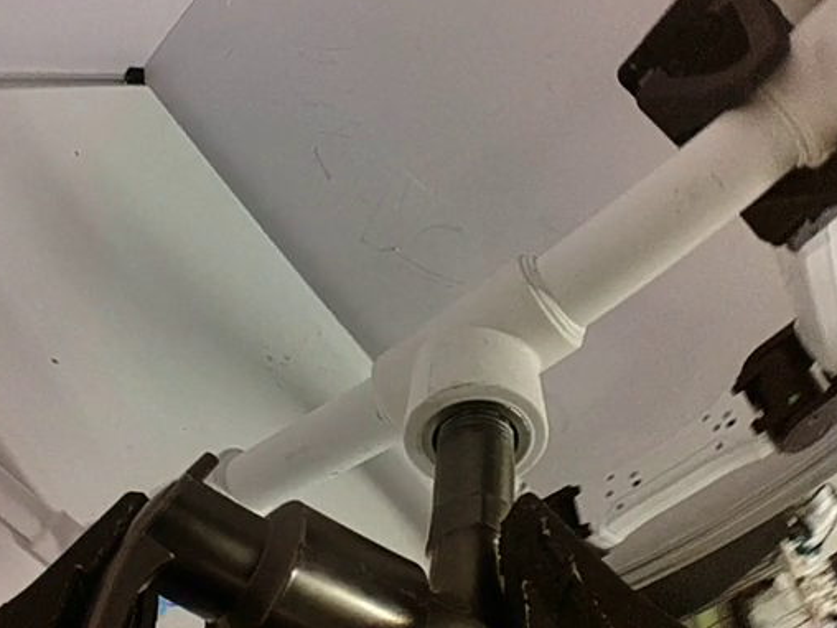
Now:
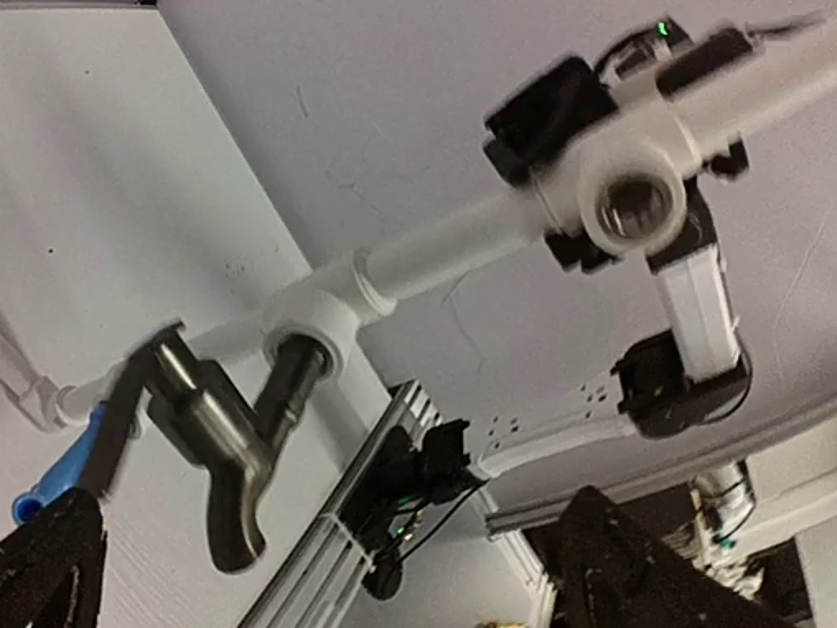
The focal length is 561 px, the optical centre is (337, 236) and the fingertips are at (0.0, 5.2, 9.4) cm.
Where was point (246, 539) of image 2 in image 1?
out of view
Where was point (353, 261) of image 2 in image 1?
[521, 272]
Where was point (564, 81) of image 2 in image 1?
out of view
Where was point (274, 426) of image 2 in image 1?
[484, 577]
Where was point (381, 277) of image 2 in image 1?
[568, 289]
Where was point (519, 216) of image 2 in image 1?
[761, 147]
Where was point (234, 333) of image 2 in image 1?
[327, 430]
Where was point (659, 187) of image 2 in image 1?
out of view
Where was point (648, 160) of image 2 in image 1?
out of view
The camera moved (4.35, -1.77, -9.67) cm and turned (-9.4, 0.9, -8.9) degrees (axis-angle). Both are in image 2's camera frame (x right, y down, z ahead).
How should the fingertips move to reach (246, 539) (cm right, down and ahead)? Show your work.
Same point in image 1: out of view, so can't triangulate
Depth by eye: about 16.8 cm
Right of the camera: about -3.1 cm
Down from the camera: about 10.2 cm
From the fingertips = (right, down, depth) - fingertips = (-3.1, 10.2, 16.8) - (0.0, 5.2, 9.4) = (-3.1, 5.0, 7.4) cm
Is that point where the fingertips would close? no
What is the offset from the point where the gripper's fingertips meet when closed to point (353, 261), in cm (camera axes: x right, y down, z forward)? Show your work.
Same point in image 1: (521, 272)
Lens distortion: small
Without the rotation = (521, 272) rotated by (9.4, -0.9, 8.9) degrees = (510, 207)
Parallax in x = 510 - 353 = 157 px
Pixels from centre = 510 - 337 = 173 px
Depth = (focal length * move right - pixels from centre * move ahead) / parallax = (561 * 4.35 - 173 * (-9.67)) / 157 = (2440.35 - (-1672.91)) / 157 = 4113.26 / 157 = 26.2 cm
Right of the camera = (x - centre x) * depth / focal length = (353 - 337) * 26.2 / 561 = 0.7 cm
Down from the camera = (y - centre y) * depth / focal length = (261 - 236) * 26.2 / 561 = 1.2 cm
From the fingertips = (right, down, depth) - fingertips = (0.7, 1.2, 26.2) - (0.0, 5.2, 9.4) = (0.7, -4.0, 16.8) cm
Is that point where the fingertips would close? no
